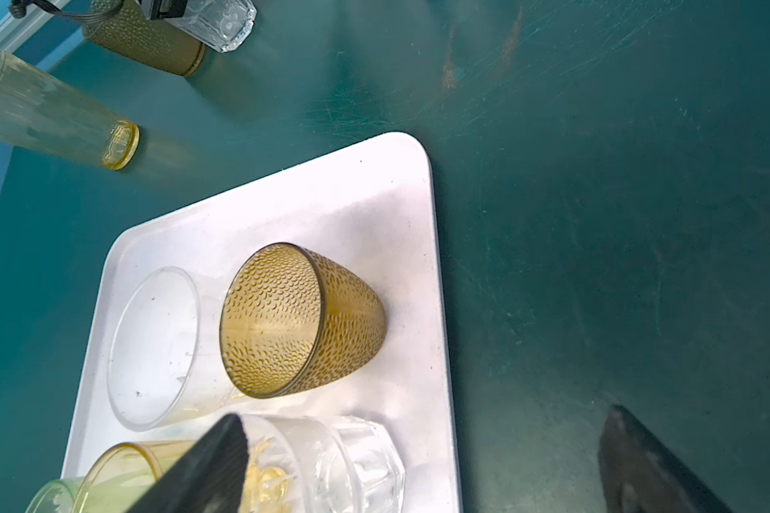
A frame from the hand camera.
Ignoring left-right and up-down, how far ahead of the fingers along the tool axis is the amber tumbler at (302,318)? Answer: 5.9 in
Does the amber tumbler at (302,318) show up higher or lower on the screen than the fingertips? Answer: higher
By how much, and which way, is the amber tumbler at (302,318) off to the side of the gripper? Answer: left 2.8 in
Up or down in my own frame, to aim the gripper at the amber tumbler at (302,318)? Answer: down
